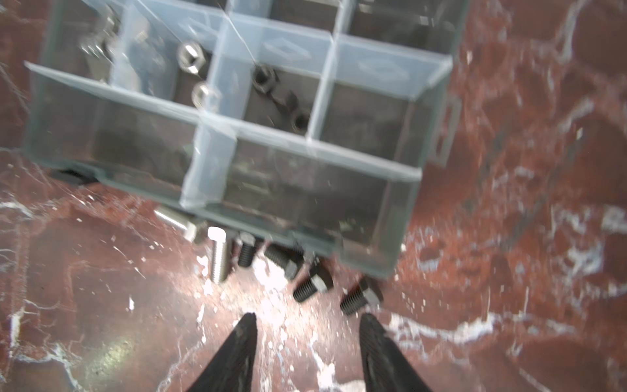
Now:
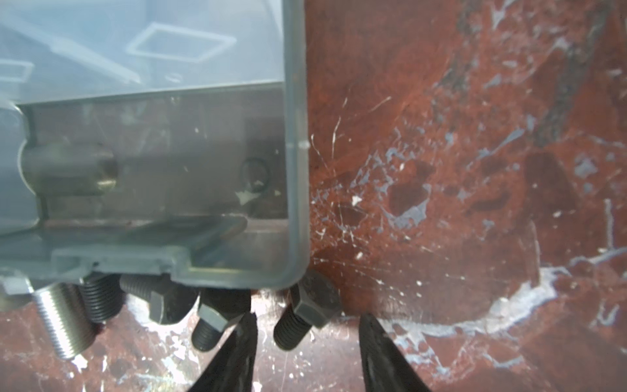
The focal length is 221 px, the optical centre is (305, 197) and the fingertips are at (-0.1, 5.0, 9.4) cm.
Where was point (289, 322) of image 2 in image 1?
[354, 299]
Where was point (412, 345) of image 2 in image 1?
[411, 335]
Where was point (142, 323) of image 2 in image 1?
[257, 278]
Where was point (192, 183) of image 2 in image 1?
[317, 209]
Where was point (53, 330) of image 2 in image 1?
[215, 262]
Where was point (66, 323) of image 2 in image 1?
[222, 262]
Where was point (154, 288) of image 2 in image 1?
[291, 260]
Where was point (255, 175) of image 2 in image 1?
[353, 217]
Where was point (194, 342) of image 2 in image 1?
[294, 295]
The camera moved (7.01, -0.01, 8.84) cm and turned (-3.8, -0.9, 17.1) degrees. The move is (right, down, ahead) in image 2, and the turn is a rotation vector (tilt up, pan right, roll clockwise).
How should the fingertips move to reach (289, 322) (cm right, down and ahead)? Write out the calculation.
In image 1: (354, 299)
Lens distortion: small
Corrected for the turn = (354, 299) rotated by (3.8, 0.9, -17.1) degrees = (381, 264)
Shift in x = 381 - 289 = 92 px
Pixels from centre = 381 - 305 = 76 px
Depth = (focal length * move right - pixels from centre * move ahead) / shift = (221 * 7.01 - 76 * 8.84) / 92 = (1549.21 - 671.84) / 92 = 877.37 / 92 = 9.5 cm
Right of the camera: about -0.7 cm
Down from the camera: about 5.0 cm
From the fingertips = (right, down, depth) - fingertips = (-0.7, 5.0, 9.5) - (-0.1, 5.0, 9.4) = (-0.6, 0.0, 0.1) cm
Between the fingers? yes
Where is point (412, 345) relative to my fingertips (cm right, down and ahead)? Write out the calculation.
In image 1: (411, 335)
Lens distortion: small
Corrected for the turn = (411, 335) rotated by (3.8, 0.9, -17.1) degrees = (445, 280)
Shift in y = 280 - 345 = -65 px
Pixels from centre = 280 - 197 = 83 px
Depth = (focal length * move down - pixels from centre * move ahead) / shift = (221 * (-0.01) - 83 * 8.84) / (-65) = (-2.21 - 733.72) / (-65) = -735.93 / (-65) = 11.3 cm
Right of the camera: about 5.5 cm
Down from the camera: about 7.1 cm
From the fingertips = (right, down, depth) - fingertips = (5.5, 7.1, 11.3) - (-0.1, 5.0, 9.4) = (5.6, 2.1, 1.9) cm
Between the fingers? no
